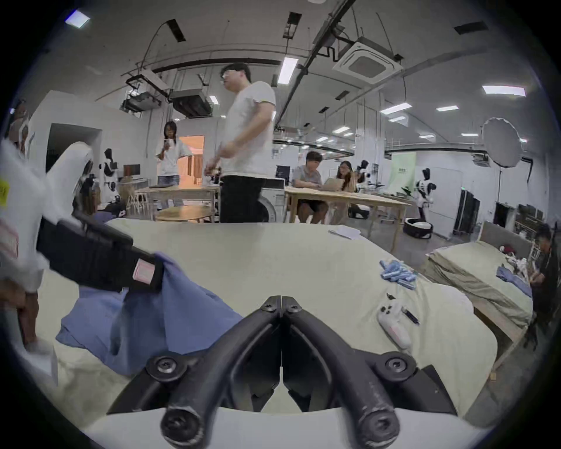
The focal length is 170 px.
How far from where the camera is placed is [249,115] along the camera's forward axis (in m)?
0.900

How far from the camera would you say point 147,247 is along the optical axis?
54.9cm

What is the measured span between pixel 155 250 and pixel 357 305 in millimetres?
727

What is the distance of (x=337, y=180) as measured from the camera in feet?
6.191

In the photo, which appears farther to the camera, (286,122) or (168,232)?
(286,122)

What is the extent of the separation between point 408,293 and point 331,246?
40.3 centimetres

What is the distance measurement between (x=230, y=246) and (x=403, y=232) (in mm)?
3872

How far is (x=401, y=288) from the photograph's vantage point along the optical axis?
432 mm

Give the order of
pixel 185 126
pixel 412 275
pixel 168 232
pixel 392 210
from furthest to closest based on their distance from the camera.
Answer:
pixel 185 126 → pixel 392 210 → pixel 168 232 → pixel 412 275

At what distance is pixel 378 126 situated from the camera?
17.031ft

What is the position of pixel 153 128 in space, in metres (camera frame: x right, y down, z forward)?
(-4.517, -3.432, 4.102)

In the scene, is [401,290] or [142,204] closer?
[401,290]

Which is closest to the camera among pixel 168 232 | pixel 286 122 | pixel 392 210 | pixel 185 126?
pixel 168 232

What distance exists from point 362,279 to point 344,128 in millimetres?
7889

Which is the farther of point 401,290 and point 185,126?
point 185,126

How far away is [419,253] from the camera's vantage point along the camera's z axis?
2078 millimetres

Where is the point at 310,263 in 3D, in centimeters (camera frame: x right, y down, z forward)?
(10.8, 13.9, 57.4)

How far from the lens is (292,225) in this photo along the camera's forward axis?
104.5 centimetres

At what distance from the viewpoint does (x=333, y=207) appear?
2.357 metres

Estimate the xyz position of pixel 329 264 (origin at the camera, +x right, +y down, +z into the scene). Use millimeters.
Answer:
(176, 144, 572)

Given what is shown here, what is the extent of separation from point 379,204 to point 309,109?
8.328 m

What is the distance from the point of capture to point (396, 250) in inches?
85.14

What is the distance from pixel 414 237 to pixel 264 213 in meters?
3.303
